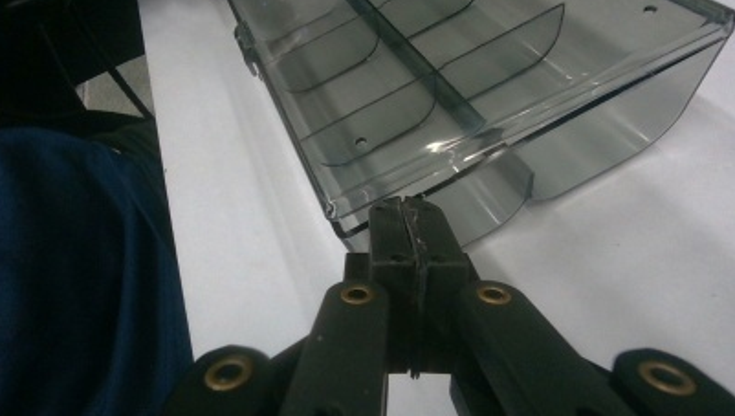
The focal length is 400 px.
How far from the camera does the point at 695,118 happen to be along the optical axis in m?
0.148

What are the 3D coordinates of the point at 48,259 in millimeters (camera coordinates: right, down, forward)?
(-166, 27, 203)

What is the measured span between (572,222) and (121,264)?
233mm

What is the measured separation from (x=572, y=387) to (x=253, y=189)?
16.0 centimetres

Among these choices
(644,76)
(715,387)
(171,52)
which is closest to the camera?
(715,387)

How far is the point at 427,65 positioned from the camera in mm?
193

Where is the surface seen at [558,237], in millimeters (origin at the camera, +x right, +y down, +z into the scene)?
(65, 10, 137)

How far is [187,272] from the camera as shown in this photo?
170 millimetres

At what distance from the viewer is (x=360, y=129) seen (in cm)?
18.6

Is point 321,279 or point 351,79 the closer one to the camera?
point 321,279

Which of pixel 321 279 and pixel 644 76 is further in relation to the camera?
pixel 321 279

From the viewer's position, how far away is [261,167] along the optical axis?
0.192 metres

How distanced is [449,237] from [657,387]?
0.139 ft

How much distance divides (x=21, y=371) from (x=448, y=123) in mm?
217

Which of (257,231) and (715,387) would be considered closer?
(715,387)

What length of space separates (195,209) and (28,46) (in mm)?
376

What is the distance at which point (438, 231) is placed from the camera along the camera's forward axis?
8.7 centimetres

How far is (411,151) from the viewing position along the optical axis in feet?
0.560

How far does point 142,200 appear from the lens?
9.55 inches

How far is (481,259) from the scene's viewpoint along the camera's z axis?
140 mm

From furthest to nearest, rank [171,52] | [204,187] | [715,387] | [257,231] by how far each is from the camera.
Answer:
[171,52]
[204,187]
[257,231]
[715,387]

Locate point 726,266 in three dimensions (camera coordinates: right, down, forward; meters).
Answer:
(0.108, 0.018, 0.120)

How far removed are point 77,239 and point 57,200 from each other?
0.028 m
